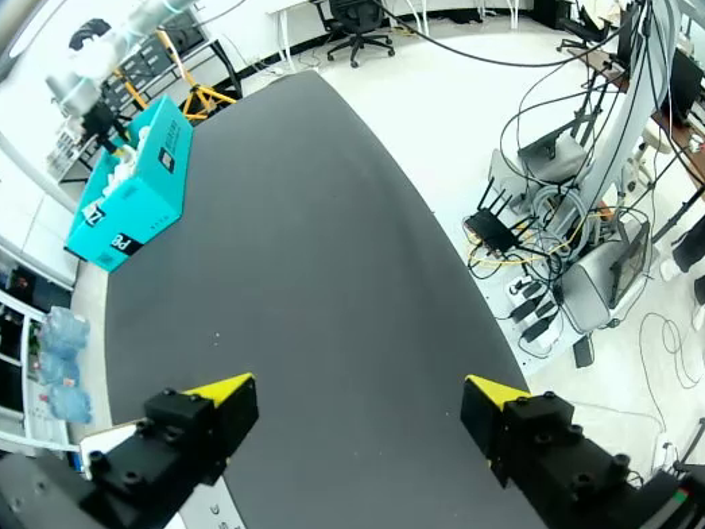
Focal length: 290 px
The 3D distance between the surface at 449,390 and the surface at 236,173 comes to 0.53 m.
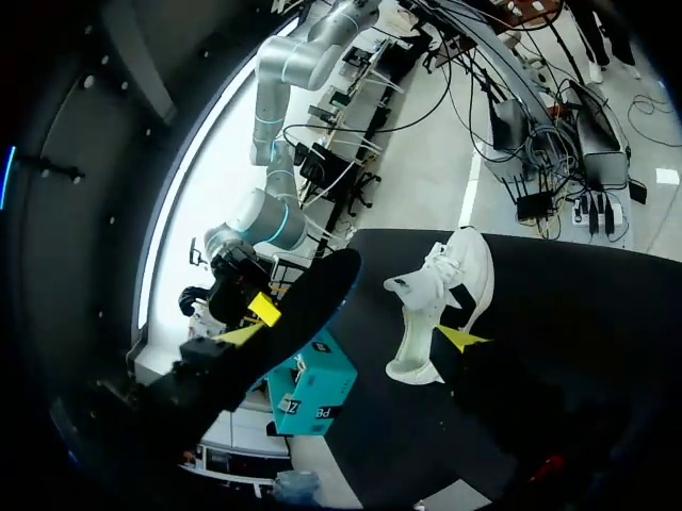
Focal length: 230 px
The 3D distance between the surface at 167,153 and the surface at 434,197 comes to 3.44 m.
